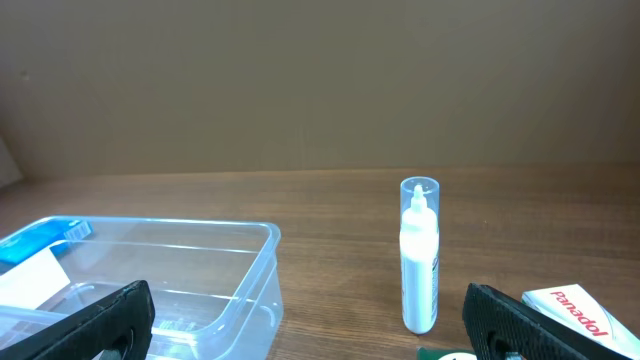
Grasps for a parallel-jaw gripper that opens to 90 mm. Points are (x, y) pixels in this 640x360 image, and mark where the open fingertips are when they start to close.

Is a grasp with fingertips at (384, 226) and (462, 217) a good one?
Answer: Yes

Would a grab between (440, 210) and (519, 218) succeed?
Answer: No

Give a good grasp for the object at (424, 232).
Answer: [[378, 215], [460, 226]]

